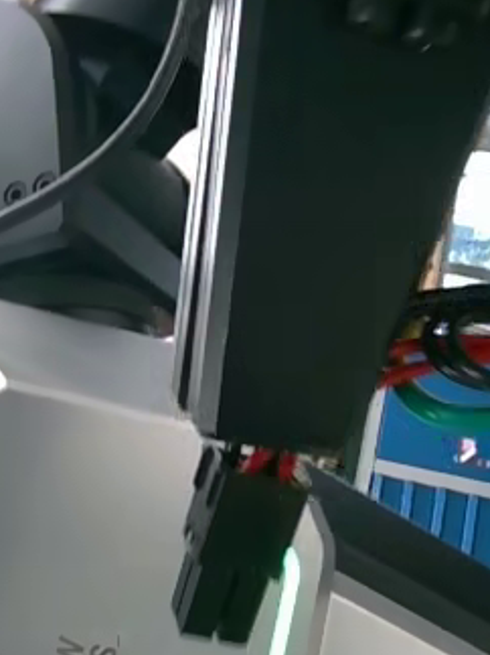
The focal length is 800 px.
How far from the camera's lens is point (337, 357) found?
0.312 ft

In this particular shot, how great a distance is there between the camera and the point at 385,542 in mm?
283

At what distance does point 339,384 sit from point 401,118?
0.030 metres

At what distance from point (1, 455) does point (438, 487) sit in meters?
2.460

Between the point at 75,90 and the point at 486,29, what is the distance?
0.753ft

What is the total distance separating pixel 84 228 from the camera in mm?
285

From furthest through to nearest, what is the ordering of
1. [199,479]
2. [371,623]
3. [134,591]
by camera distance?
[371,623]
[134,591]
[199,479]

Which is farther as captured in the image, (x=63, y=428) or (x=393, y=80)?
(x=63, y=428)

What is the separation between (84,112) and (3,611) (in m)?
0.182

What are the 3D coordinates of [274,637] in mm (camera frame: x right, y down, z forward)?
(9, 91, 226)

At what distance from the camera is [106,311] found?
0.298 meters

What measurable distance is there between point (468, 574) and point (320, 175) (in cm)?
25.2

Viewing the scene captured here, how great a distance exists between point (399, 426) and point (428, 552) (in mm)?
2355

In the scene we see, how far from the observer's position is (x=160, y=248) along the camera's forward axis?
329 mm

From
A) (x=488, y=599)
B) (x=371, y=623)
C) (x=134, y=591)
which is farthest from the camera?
(x=488, y=599)

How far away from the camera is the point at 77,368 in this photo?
0.238m

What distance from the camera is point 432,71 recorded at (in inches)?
3.53

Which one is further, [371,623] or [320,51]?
[371,623]

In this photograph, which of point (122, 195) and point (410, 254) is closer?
point (410, 254)

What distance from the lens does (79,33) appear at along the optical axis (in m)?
0.312

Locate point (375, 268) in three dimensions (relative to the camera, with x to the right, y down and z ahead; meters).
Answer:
(0.015, -0.006, 0.094)

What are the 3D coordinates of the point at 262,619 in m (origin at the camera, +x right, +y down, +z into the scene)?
(0.005, 0.085, 0.225)

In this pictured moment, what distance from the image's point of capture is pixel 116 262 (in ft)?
0.988
